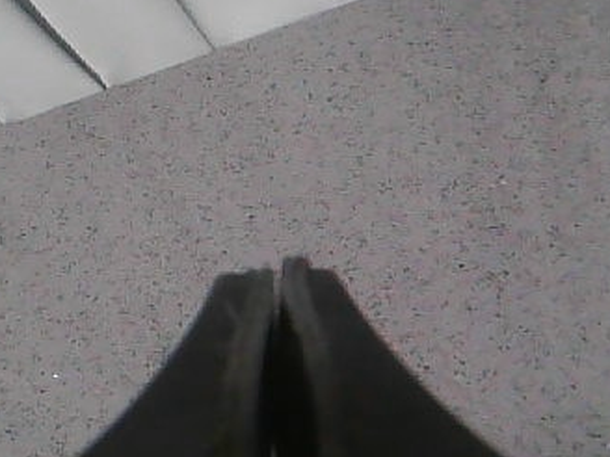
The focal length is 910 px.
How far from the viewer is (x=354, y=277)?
53.1 cm

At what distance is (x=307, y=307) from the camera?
0.11 m

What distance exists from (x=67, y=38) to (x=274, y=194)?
0.622ft

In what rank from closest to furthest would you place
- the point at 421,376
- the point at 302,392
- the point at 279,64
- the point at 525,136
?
the point at 302,392 → the point at 421,376 → the point at 525,136 → the point at 279,64

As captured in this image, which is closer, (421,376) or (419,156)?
(421,376)

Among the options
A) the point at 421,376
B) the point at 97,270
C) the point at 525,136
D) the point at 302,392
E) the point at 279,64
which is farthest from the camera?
the point at 279,64

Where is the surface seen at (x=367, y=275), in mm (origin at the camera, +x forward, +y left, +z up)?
(529, -35, -27)

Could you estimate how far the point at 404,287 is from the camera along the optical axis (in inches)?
20.37

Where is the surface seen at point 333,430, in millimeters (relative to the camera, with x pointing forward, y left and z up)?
(81, -2, -17)

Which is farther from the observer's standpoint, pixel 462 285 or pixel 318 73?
pixel 318 73

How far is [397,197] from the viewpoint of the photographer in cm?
55.0

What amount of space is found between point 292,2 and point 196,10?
0.07 meters

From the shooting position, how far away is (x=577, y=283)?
48.7 cm

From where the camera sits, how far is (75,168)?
2.126ft

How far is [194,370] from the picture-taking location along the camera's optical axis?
0.301ft

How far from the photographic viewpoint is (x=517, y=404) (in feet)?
1.53

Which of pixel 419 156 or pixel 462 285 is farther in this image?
pixel 419 156

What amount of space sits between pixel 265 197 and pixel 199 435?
1.654 feet

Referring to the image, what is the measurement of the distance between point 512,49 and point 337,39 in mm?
123

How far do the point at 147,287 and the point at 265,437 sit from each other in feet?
1.56

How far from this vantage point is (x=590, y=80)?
0.55m

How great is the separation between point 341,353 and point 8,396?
0.51m

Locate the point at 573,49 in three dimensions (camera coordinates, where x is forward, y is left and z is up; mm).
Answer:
(564, -167, 111)
